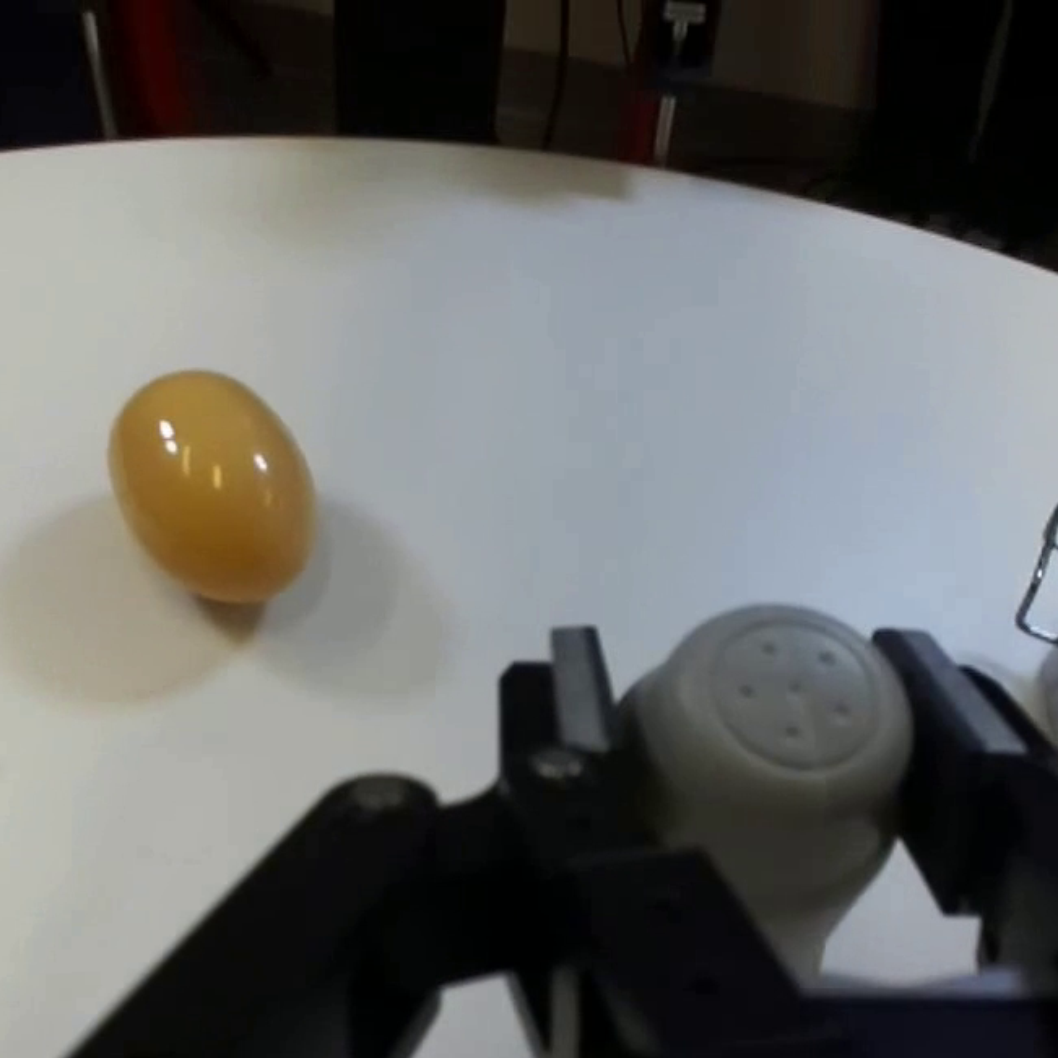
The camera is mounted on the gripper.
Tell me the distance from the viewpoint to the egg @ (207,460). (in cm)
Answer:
I'd say 26.5 cm.
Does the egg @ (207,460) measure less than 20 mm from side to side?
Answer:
No
